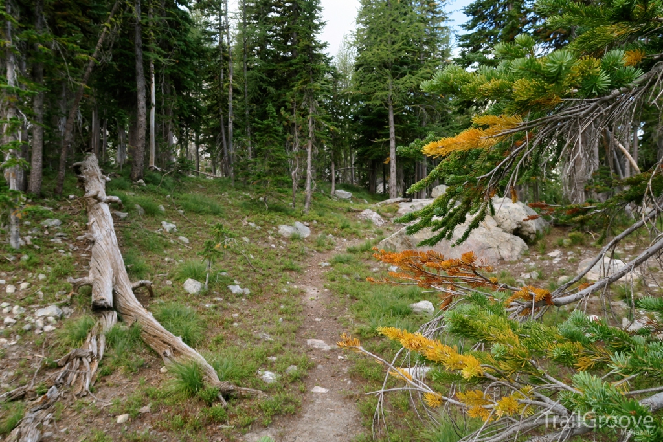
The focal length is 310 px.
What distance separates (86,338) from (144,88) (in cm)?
1140

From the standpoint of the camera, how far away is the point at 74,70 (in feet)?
31.7

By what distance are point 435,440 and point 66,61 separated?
11722 millimetres

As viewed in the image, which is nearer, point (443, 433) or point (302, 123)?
point (443, 433)

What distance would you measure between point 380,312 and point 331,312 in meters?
1.23

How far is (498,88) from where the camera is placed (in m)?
1.57

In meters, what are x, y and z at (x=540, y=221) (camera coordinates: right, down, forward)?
(7.30, 0.00, 10.99)

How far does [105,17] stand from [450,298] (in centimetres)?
1431

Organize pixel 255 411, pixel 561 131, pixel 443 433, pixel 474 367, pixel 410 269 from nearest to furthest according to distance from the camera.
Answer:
pixel 474 367 < pixel 561 131 < pixel 410 269 < pixel 443 433 < pixel 255 411

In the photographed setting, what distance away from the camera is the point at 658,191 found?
8.66 feet

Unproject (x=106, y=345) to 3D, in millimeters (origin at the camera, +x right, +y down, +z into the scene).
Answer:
(-3629, 2005, 5074)

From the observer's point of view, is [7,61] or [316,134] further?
[316,134]

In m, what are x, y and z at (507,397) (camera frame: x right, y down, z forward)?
(0.73, 0.73, 1.31)

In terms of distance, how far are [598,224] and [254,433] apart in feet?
17.1

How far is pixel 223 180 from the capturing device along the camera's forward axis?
1823cm

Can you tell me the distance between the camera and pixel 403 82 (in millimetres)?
19984

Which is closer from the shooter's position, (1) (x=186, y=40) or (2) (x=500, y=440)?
(2) (x=500, y=440)

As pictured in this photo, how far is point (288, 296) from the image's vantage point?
8.04 meters

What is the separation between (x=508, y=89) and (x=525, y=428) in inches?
62.4

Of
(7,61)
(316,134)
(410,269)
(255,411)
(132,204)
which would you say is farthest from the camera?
(316,134)

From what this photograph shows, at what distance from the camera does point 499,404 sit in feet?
4.27

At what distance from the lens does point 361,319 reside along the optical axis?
6961 mm

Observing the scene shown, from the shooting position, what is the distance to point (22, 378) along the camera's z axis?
14.1ft
